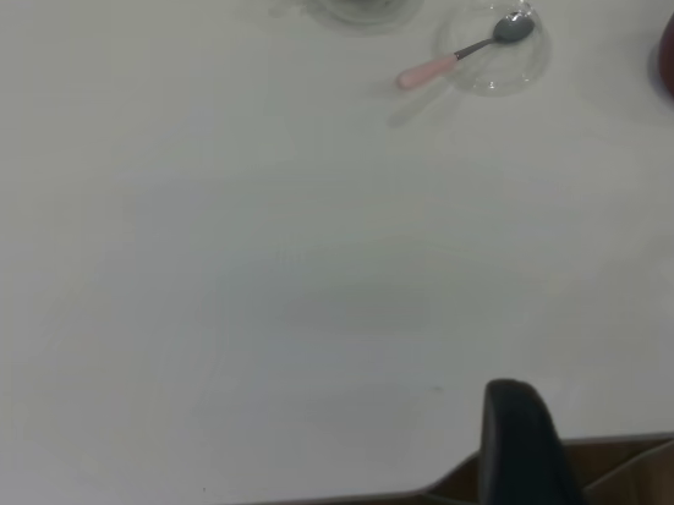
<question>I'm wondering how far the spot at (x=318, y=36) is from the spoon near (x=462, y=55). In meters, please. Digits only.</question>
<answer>0.12</answer>
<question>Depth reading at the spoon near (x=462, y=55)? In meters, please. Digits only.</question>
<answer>0.58</answer>
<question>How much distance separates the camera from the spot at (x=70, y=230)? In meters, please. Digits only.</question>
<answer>0.53</answer>
